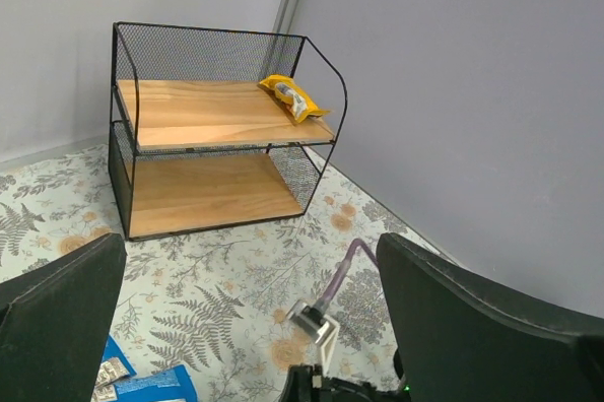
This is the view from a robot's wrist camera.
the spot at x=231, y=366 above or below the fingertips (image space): below
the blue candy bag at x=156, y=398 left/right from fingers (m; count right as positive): -0.10
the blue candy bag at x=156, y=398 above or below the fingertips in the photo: below
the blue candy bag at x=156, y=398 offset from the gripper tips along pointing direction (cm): 4
